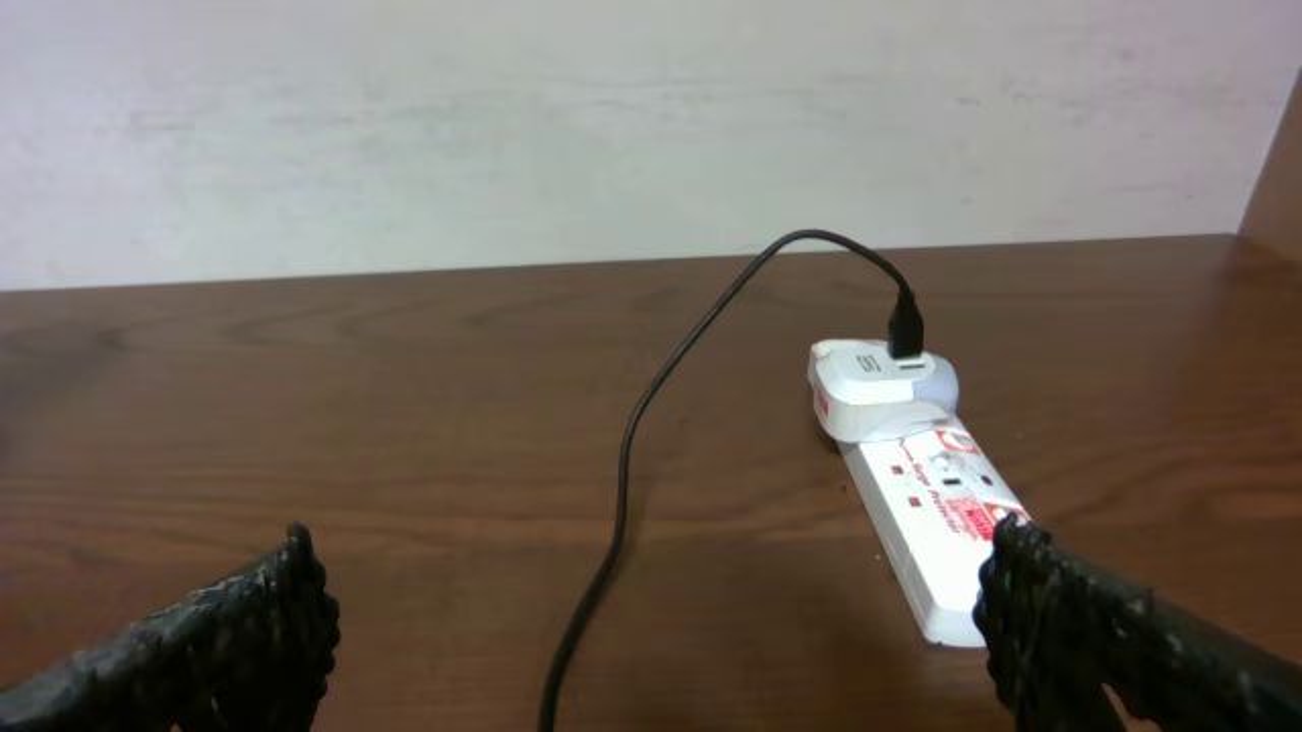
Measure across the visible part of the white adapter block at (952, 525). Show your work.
Actual size ≈ 6.4 cm
Edges: (887, 555), (1015, 498)
Size in pixels = √((1015 - 887)² + (555 - 498)²) = 140 px
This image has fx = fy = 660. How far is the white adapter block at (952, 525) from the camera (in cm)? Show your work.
Distance = focal length × actual size / size in pixels = 660 × 6.4 / 140 = 30.2 cm
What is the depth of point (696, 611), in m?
0.28
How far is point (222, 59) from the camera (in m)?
0.52
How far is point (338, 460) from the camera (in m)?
0.38
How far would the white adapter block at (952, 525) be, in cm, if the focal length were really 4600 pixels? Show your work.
Distance = focal length × actual size / size in pixels = 4600 × 6.4 / 140 = 210.3 cm
